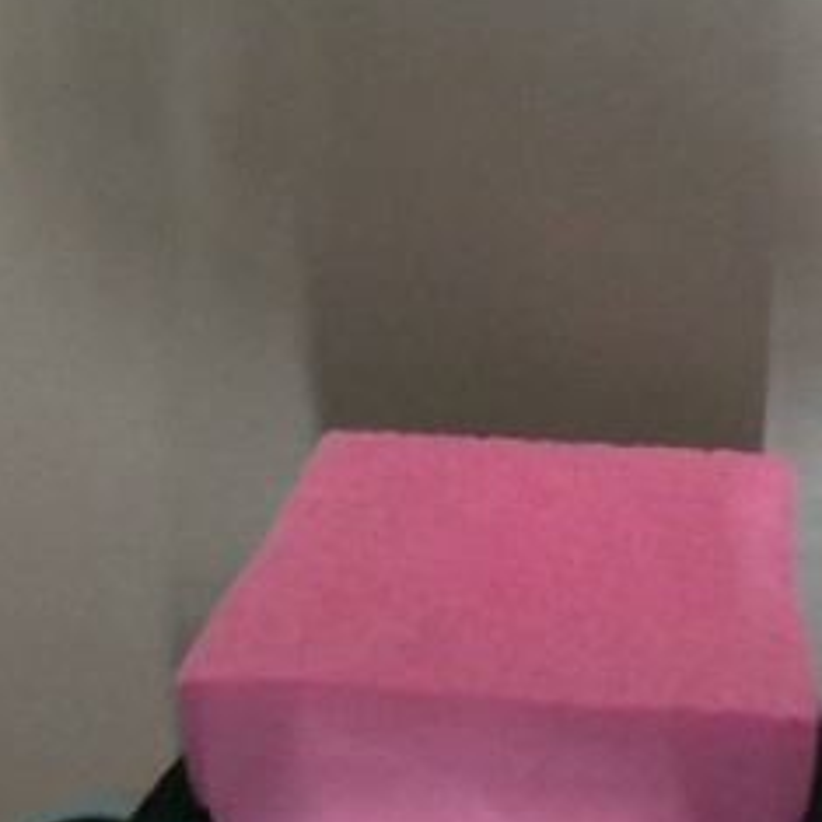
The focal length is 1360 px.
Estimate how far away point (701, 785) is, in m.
0.122
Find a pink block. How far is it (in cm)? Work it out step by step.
Location: (505, 697)
Edge pixels: (194, 762), (809, 762)
Apparent size = 809 - 194 = 615 px
Actual size ≈ 5.7 cm
Depth = focal length * actual size / apparent size = 1360 * 5.7 / 615 = 12.6 cm
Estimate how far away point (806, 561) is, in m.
0.196
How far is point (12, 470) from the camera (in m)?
0.212
